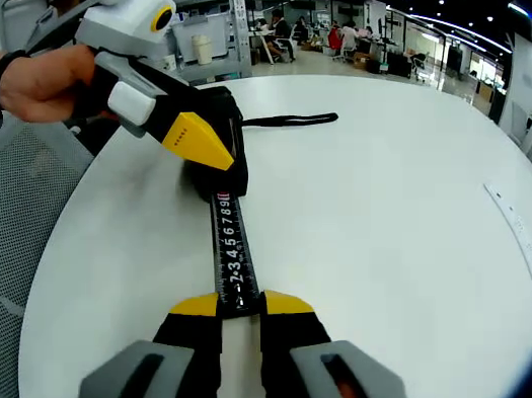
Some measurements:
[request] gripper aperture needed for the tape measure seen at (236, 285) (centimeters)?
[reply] 2.3 cm
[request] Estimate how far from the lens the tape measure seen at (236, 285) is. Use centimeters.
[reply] 11.6 cm
